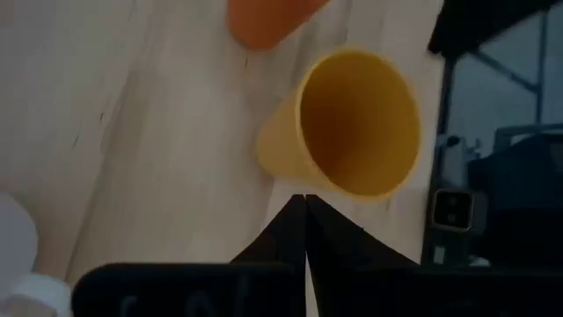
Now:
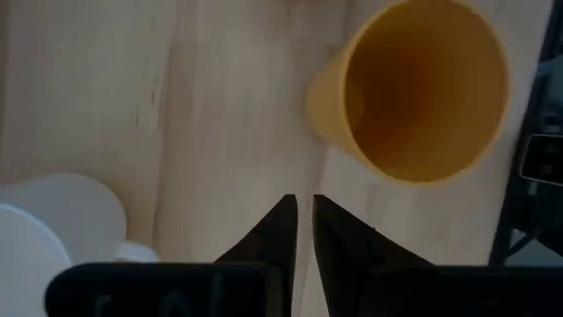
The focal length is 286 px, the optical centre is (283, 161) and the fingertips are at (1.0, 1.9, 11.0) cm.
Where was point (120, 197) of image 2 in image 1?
[37, 222]
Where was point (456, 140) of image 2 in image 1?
[383, 168]
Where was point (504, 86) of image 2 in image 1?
[416, 134]
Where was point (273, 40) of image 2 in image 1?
[230, 84]
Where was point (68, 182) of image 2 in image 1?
out of view
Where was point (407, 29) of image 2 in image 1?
[344, 79]
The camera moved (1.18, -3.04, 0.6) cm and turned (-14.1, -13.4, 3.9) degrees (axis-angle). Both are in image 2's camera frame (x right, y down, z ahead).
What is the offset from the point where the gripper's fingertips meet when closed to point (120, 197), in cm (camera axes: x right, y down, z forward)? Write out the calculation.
In image 1: (37, 222)
Lens distortion: small
Without the rotation = (37, 222) rotated by (14.1, 13.4, -3.9) degrees = (141, 159)
Shift in y = 159 − 197 = -38 px
Pixels from centre = 159 − 161 = -2 px
Depth = (focal length × move down − pixels from centre × move ahead) ÷ shift = (286 × (-3.04) − (-2) × 0.6) ÷ (-38) = (-869.44 − (-1.2)) ÷ (-38) = -868.24 ÷ (-38) = 22.8 cm
Right of the camera ≈ -13.2 cm
Down from the camera ≈ 2.9 cm
From the fingertips = (right, down, depth) − fingertips = (-13.2, 2.9, 22.8) − (1.0, 1.9, 11.0) = (-14.2, 1.0, 11.8) cm
Between the fingers? no
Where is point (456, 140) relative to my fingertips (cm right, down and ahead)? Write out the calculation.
In image 1: (383, 168)
Lens distortion: small
Without the rotation = (383, 168) rotated by (14.1, 13.4, -3.9) degrees = (469, 82)
Shift in y = 82 − 140 = -58 px
Pixels from centre = 82 − 161 = -79 px
Depth = (focal length × move down − pixels from centre × move ahead) ÷ shift = (286 × (-3.04) − (-79) × 0.6) ÷ (-58) = (-869.44 − (-47.4)) ÷ (-58) = -822.04 ÷ (-58) = 14.2 cm
Right of the camera = (x − centre x) × depth ÷ focal length = (456 − 283) × 14.2 ÷ 286 = 8.6 cm
Down from the camera = (y − centre y) × depth ÷ focal length = (140 − 161) × 14.2 ÷ 286 = -1.0 cm
From the fingertips = (right, down, depth) − fingertips = (8.6, -1.0, 14.2) − (1.0, 1.9, 11.0) = (7.6, -2.9, 3.2) cm
Between the fingers? no
